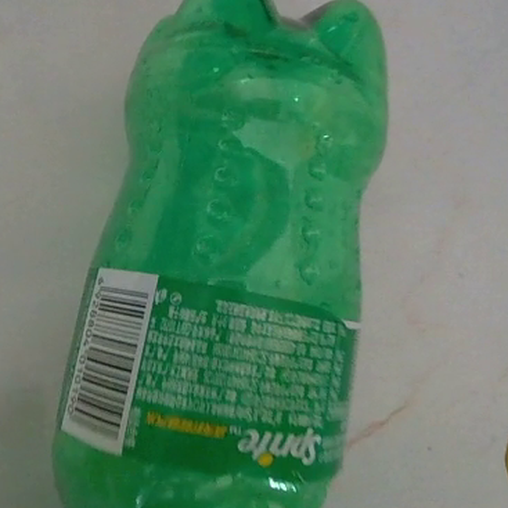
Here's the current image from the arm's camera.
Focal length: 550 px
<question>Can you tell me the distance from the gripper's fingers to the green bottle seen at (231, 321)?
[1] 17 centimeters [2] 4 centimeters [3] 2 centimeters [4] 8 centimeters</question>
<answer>3</answer>
